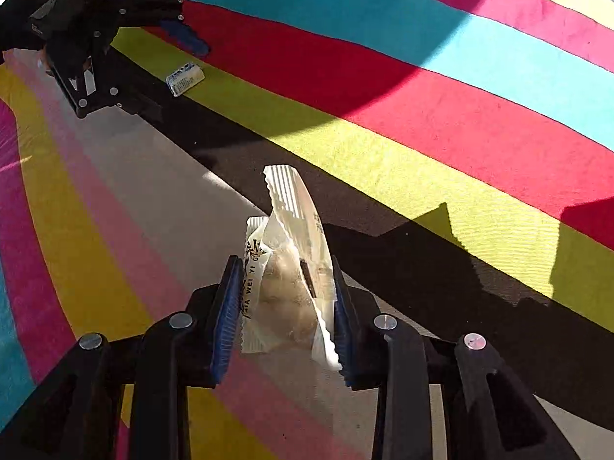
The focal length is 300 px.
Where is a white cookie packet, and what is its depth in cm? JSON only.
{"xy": [287, 303], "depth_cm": 9.8}
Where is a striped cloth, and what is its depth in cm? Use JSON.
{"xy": [469, 113], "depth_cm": 15.8}
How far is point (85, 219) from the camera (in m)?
0.17
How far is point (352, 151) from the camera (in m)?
0.18
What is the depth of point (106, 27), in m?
0.21
